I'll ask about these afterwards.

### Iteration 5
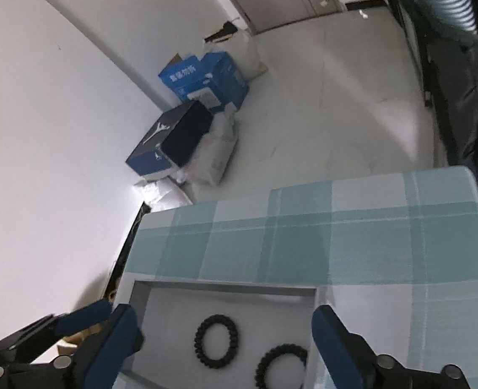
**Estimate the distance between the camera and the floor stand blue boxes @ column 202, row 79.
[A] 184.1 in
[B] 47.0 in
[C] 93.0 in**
B

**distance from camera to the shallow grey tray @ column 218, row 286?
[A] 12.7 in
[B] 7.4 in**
B


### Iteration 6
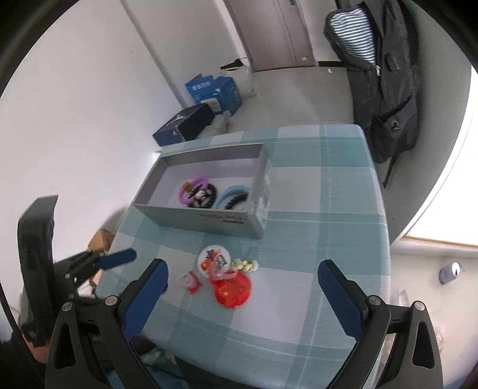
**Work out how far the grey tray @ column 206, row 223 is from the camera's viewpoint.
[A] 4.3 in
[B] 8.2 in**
B

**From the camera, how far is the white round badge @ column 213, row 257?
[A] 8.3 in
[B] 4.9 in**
A

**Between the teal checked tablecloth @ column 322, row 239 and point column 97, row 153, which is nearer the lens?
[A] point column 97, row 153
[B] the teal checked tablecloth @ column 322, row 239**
B

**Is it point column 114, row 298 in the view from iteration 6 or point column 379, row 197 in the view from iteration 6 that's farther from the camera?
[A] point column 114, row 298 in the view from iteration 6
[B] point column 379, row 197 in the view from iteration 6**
B

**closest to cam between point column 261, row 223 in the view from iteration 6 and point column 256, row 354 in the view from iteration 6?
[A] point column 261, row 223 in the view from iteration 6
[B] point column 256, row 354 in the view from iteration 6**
B

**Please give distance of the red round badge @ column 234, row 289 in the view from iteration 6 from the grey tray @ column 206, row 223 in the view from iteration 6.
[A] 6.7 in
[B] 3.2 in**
B

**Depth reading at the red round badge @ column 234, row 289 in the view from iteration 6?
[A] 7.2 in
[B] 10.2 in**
A

